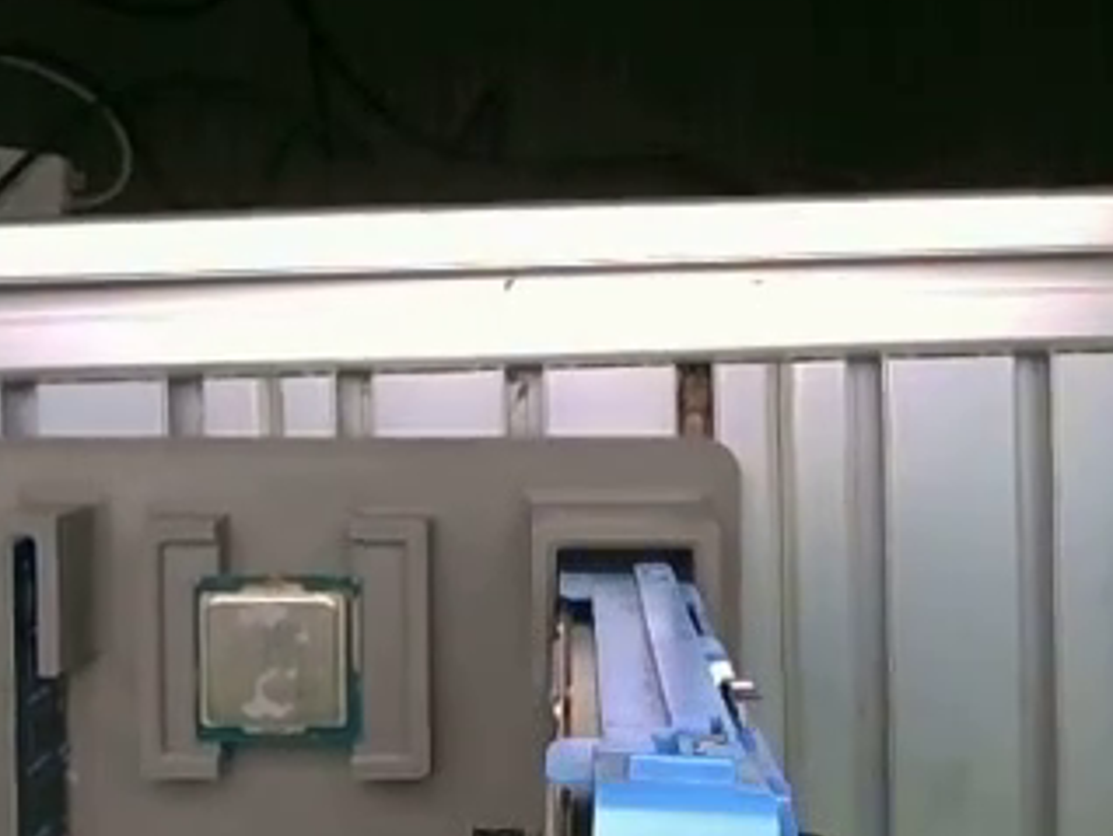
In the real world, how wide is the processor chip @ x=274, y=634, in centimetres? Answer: 3.4cm.
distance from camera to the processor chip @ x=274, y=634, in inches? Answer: 12.1in.
